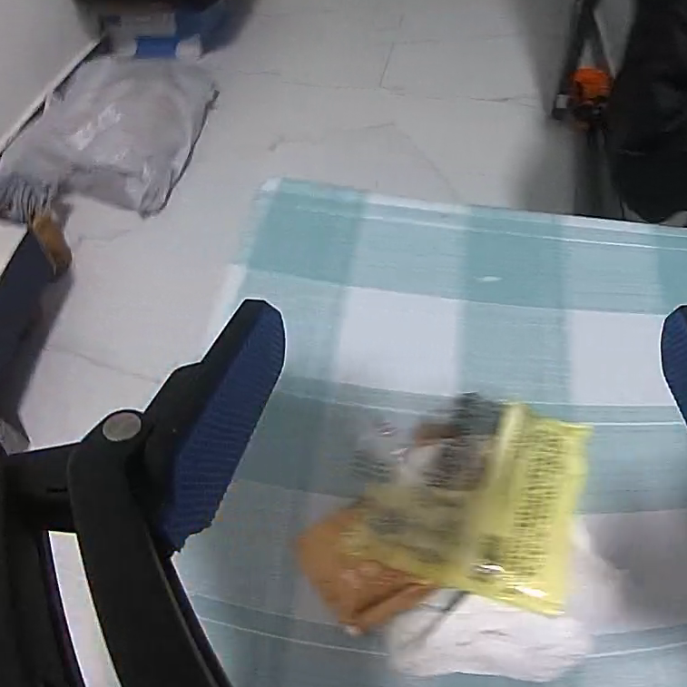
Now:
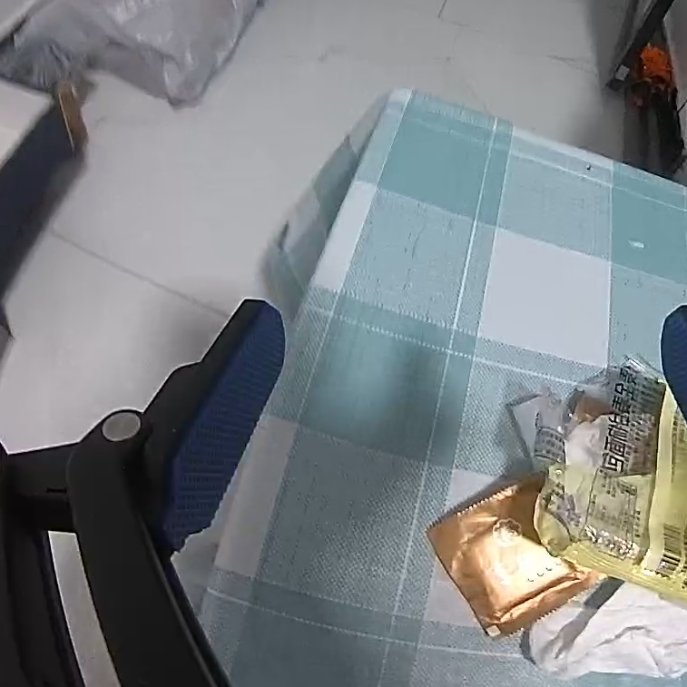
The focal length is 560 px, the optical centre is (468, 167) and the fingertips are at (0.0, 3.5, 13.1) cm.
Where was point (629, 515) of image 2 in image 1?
[447, 527]
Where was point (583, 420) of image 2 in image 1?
[421, 445]
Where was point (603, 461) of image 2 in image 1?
[429, 480]
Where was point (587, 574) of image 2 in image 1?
[427, 581]
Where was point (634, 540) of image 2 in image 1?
[451, 548]
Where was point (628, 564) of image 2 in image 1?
[446, 570]
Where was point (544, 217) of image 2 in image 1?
[398, 270]
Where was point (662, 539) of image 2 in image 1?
[481, 547]
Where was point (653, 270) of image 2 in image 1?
[510, 301]
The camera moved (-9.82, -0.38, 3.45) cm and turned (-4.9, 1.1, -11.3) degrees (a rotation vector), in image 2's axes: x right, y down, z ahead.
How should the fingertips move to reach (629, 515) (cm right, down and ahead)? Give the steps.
In image 1: (447, 527)
Lens distortion: too large to triangulate
Estimated depth ≈ 16.9 cm
Right of the camera ≈ 5.9 cm
Down from the camera ≈ 12.7 cm
Offset = (right, down, depth) - fingertips = (5.9, 12.7, 16.9) - (0.0, 3.5, 13.1) = (5.9, 9.2, 3.8) cm
Between the fingers? no
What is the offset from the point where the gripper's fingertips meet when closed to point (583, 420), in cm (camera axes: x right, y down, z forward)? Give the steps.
In image 1: (421, 445)
Lens distortion: too large to triangulate
Estimated depth ≈ 21.8 cm
Right of the camera ≈ 4.9 cm
Down from the camera ≈ 10.8 cm
Offset = (right, down, depth) - fingertips = (4.9, 10.8, 21.8) - (0.0, 3.5, 13.1) = (4.9, 7.3, 8.7) cm
Between the fingers? no
